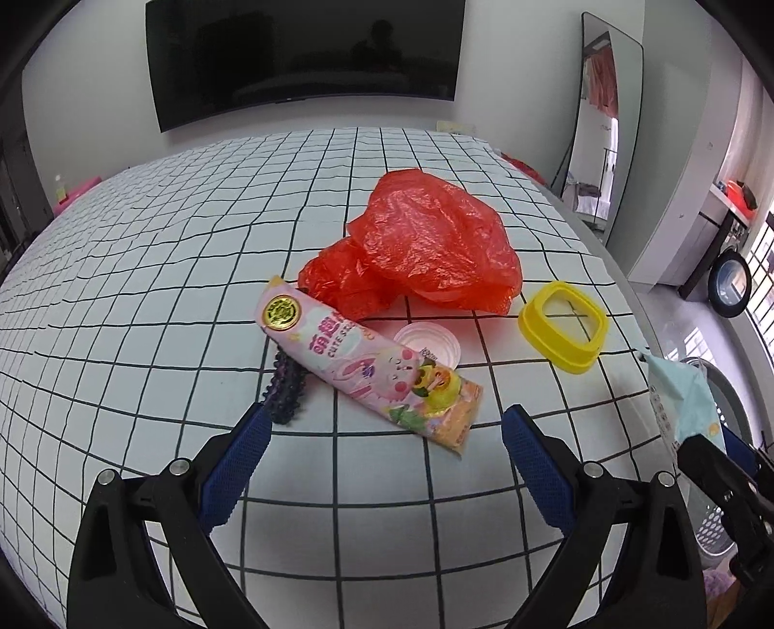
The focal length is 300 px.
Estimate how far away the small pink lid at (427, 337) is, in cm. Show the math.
Actual size ≈ 3.8 cm
Opposite edges: (404, 326), (460, 354)
Size in the image = √((460 - 404)² + (354 - 326)²) = 63 px
Depth = focal length × actual size / size in the image = 300 × 3.8 / 63 = 18.1 cm
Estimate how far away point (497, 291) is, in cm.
13.6
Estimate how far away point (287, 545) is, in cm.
10.7
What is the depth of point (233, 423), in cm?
14.5
